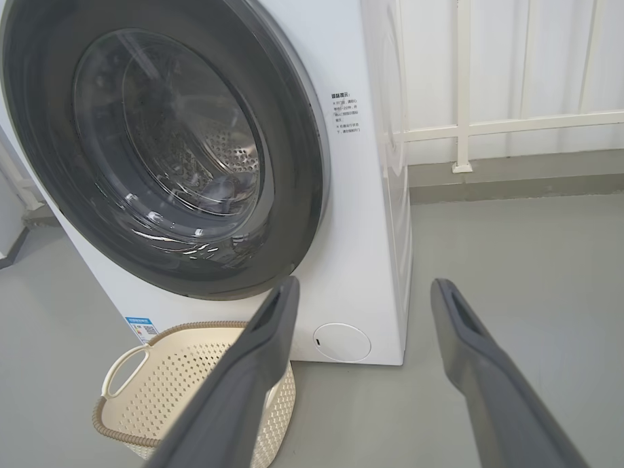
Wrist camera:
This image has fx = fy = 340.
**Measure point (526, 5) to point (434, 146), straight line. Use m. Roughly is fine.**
0.52 m.

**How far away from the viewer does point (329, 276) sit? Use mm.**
528 mm.

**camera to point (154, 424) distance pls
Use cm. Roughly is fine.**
62 cm.

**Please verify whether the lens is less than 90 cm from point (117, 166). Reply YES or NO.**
YES.

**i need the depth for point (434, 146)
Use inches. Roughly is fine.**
49 in.

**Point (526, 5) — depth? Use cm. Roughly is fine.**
95 cm.

